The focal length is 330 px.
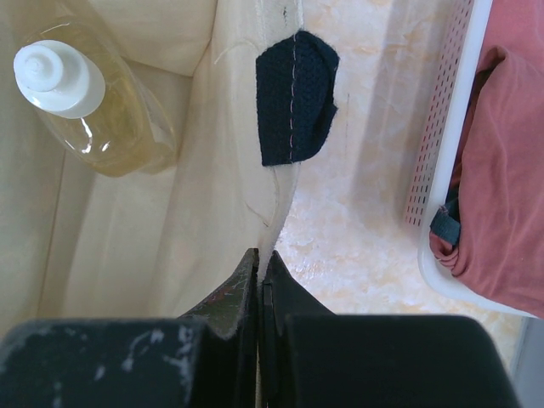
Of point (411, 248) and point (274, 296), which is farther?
point (411, 248)

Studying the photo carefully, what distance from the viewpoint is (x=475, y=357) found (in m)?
0.032

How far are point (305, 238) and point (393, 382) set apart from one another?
0.323 meters

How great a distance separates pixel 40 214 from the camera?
0.296 meters

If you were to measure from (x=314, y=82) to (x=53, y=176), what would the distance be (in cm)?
28.8

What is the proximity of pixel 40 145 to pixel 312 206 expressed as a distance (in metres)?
0.253

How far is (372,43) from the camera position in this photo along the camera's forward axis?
0.342m

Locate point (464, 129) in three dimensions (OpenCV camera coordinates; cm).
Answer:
(15.1, -6.1, 25.9)

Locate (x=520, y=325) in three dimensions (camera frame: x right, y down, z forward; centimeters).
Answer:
(30.2, 14.4, 40.0)

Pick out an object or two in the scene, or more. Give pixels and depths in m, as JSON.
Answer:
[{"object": "white cap", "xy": [84, 107], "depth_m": 0.149}, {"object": "white plastic basket", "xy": [442, 169], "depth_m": 0.256}]

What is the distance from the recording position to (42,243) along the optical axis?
1.003 feet

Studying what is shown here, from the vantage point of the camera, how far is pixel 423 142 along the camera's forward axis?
340mm

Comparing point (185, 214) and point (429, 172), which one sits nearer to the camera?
point (429, 172)

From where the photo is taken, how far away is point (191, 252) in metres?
0.301

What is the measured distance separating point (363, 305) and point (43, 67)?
347 mm

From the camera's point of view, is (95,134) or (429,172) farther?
(429,172)

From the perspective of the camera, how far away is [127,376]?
0.030 meters

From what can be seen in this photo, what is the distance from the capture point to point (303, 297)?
0.304 feet
